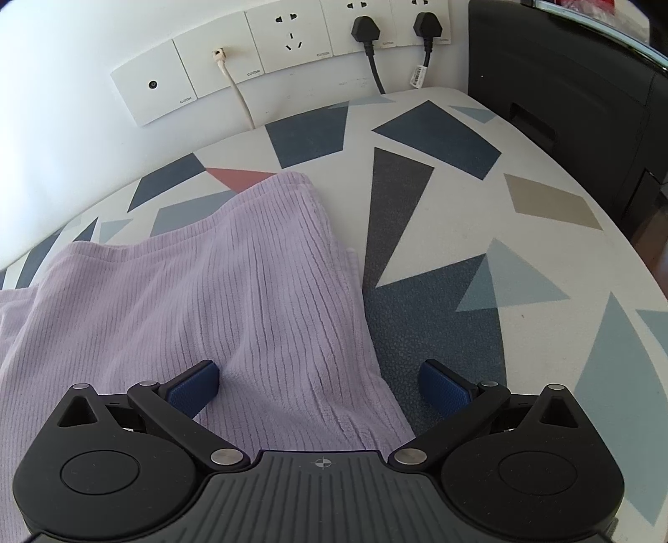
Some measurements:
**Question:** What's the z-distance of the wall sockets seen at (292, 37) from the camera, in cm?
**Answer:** 27.0 cm.

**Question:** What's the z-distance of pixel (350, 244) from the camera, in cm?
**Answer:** 20.9 cm.

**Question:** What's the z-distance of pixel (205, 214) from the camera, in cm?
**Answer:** 26.4 cm.

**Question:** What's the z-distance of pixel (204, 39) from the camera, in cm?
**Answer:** 24.6 cm.

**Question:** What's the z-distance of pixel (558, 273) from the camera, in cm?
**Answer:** 16.3 cm.

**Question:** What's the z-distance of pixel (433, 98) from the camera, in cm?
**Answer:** 31.6 cm.

